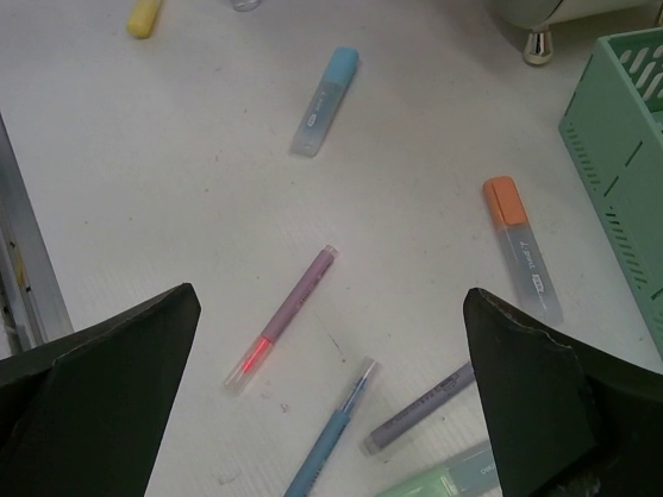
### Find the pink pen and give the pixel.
(283, 315)

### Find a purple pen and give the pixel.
(420, 407)

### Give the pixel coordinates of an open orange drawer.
No open orange drawer in view

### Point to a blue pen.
(325, 442)

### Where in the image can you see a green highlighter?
(438, 490)

